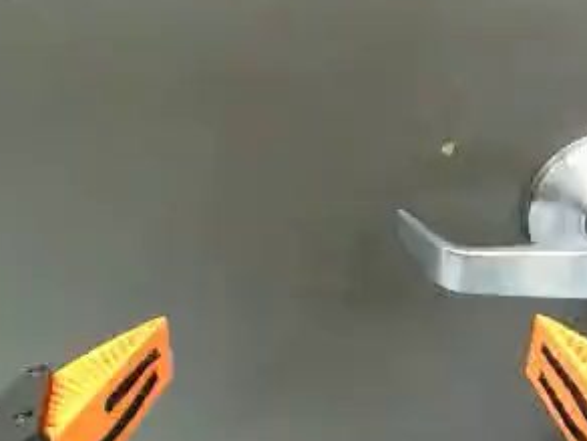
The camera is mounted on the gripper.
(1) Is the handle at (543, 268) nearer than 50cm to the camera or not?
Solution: Yep
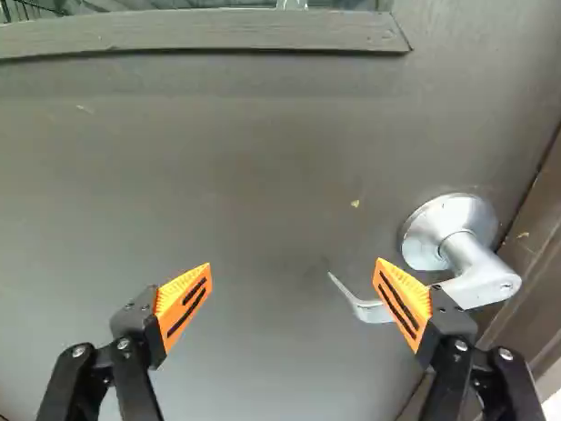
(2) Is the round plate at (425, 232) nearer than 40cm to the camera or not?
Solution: Yep
